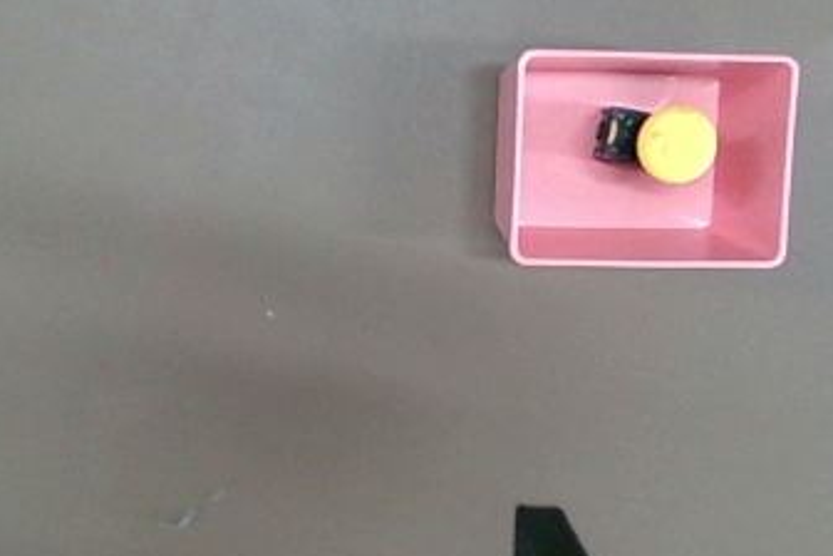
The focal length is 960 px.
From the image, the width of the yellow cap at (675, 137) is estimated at 37 mm.
